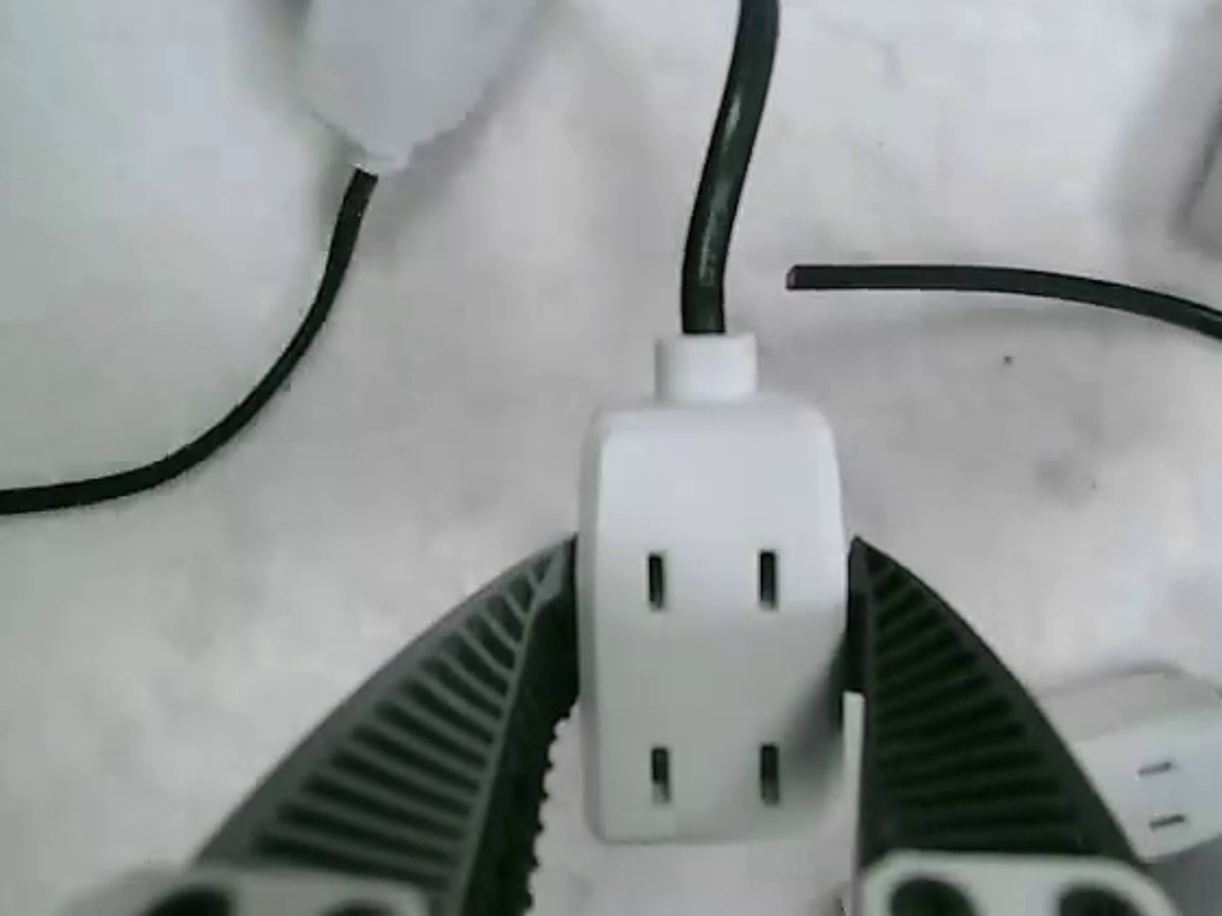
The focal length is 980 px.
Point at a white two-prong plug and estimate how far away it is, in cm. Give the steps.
Location: (711, 532)
Endpoints: (711, 337), (711, 838)
Span in the image = 838 - 337 = 501 px
Actual span ≈ 5.8 cm
Distance = focal length * actual span / span in the image = 980 * 5.8 / 501 = 11.3 cm
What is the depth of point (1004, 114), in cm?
17.4
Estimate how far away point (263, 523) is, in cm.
19.7
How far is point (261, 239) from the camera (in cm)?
18.3
